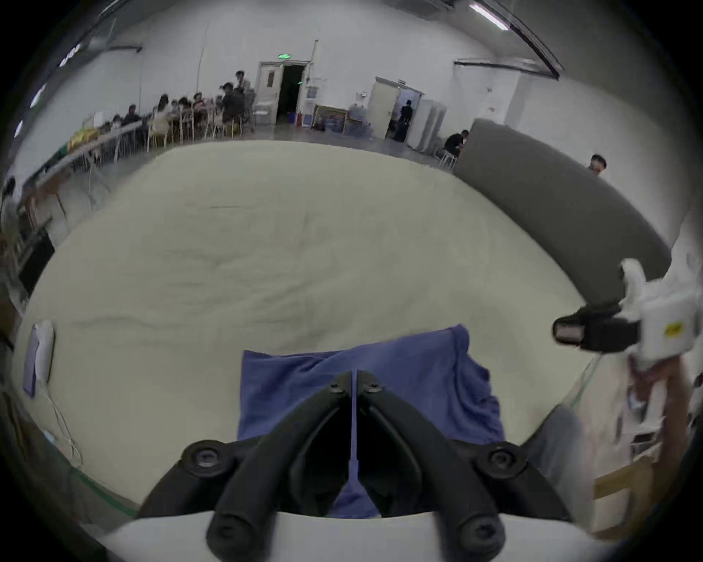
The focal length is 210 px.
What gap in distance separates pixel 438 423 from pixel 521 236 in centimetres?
102.2

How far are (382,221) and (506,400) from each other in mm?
452

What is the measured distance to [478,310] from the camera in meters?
0.344

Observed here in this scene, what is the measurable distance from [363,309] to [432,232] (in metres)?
0.339

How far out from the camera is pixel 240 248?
1.076 feet

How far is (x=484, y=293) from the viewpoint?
1.264 ft

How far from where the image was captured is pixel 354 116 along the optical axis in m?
4.894

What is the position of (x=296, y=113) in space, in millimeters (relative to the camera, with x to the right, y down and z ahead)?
(-1659, -5063, 4808)

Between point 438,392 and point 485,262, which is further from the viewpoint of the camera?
point 485,262

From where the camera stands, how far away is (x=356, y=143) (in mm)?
4313

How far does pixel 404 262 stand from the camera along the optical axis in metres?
0.394

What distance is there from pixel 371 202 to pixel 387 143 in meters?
6.298

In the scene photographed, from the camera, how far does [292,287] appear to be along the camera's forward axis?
0.970 ft

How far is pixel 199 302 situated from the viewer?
0.786ft

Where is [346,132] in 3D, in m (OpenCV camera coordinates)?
(-0.143, -4.325, 5.061)

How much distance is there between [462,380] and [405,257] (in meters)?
0.255

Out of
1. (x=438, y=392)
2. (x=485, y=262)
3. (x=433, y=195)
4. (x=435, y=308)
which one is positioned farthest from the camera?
(x=433, y=195)

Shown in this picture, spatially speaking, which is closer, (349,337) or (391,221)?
(349,337)

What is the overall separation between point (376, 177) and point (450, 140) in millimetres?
5277

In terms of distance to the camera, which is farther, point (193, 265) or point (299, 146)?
point (299, 146)

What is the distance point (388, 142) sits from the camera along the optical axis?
5.565 m

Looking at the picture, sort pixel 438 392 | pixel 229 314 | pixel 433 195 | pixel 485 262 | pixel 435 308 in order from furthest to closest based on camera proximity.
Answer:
pixel 433 195 > pixel 485 262 > pixel 435 308 > pixel 229 314 > pixel 438 392

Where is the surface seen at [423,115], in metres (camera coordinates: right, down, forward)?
(2.232, -5.174, 4.870)
